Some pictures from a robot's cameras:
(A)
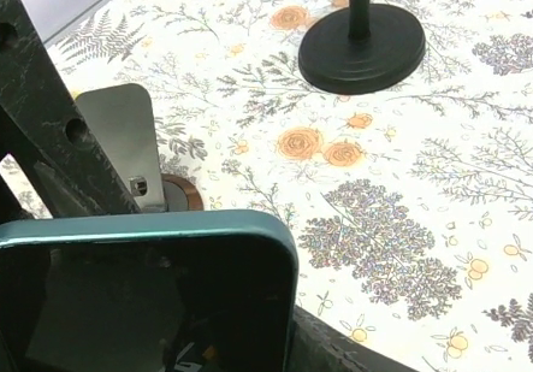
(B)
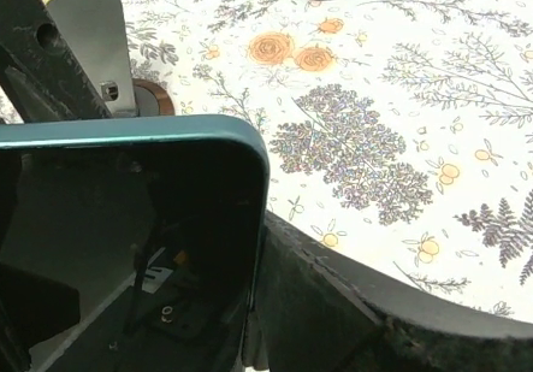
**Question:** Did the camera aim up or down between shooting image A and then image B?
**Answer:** Down.

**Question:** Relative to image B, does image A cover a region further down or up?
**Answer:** Up.

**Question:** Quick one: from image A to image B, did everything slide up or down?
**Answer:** Up.

